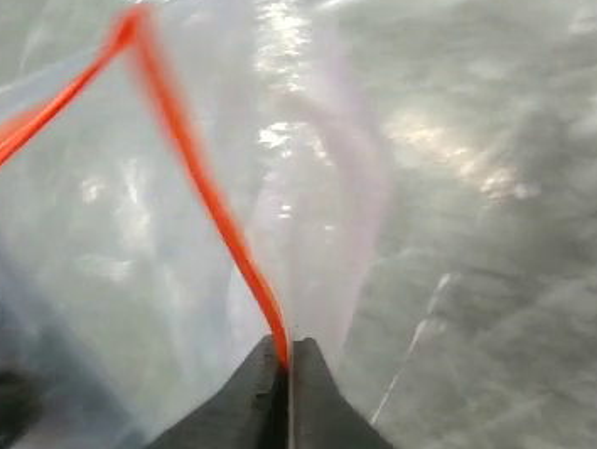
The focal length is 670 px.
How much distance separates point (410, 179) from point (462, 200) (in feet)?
0.08

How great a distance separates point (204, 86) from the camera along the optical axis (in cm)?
32.7

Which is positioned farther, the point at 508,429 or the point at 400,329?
the point at 400,329

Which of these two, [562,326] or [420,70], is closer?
[562,326]

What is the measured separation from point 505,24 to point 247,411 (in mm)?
173

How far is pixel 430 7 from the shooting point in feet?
0.78

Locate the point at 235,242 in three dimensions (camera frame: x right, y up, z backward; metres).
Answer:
(-0.031, -0.009, -0.329)

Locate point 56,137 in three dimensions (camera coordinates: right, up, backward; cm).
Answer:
(-15.4, 5.5, -43.0)

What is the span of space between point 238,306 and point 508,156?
0.16m

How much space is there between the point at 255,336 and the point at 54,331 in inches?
8.02

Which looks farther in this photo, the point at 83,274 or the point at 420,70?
the point at 83,274

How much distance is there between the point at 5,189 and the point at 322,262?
0.973ft

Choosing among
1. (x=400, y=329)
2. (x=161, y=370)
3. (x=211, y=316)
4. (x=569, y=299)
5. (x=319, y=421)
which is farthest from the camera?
(x=161, y=370)

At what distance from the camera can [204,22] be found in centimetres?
32.0

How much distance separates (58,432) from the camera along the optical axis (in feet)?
1.59

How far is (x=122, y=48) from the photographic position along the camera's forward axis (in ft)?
1.21

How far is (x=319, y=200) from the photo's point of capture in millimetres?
288

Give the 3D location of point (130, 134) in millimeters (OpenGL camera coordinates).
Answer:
(-93, 50, -375)

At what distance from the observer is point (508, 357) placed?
0.24 meters

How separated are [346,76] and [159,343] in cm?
19.9

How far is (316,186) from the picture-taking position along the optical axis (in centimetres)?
28.8

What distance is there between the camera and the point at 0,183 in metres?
0.49

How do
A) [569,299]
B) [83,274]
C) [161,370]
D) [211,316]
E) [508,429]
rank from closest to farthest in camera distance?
[569,299] → [508,429] → [211,316] → [161,370] → [83,274]
